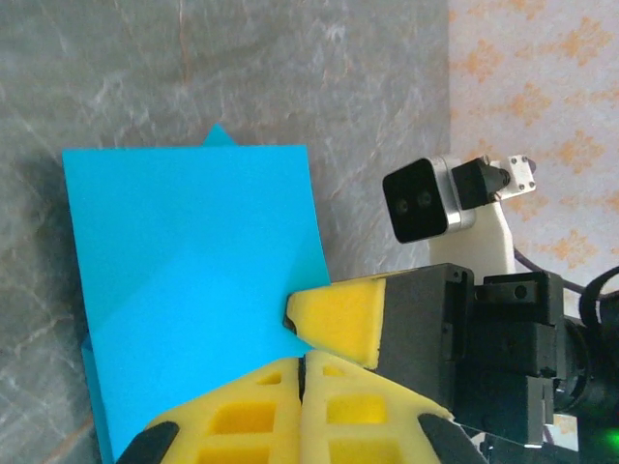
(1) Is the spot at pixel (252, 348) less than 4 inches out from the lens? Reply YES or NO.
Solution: NO
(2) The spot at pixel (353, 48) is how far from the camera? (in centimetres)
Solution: 25.9 centimetres
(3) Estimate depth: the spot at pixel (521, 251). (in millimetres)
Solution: 593 millimetres
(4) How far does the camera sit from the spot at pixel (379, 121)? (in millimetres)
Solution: 305 millimetres
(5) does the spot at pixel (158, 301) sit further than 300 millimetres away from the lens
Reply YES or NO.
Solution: NO
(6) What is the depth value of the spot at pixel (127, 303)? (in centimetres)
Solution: 11.0 centimetres
